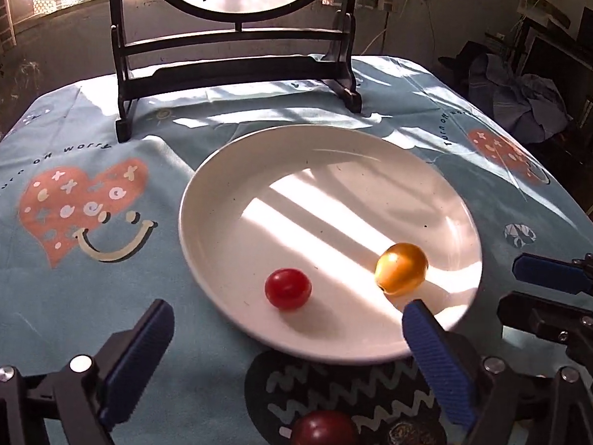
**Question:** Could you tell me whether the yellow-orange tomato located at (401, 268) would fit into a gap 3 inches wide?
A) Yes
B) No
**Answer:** A)

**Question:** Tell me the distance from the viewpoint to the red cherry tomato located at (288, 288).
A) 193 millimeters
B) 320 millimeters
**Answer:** A)

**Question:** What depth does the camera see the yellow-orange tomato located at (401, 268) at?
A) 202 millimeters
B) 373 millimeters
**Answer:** A)

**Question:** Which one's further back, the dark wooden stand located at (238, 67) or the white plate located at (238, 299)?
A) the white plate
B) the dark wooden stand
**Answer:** B)

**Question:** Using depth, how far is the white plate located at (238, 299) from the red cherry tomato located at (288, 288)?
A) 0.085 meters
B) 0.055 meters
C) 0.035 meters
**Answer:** C)

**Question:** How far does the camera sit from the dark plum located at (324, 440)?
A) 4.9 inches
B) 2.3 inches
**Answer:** A)

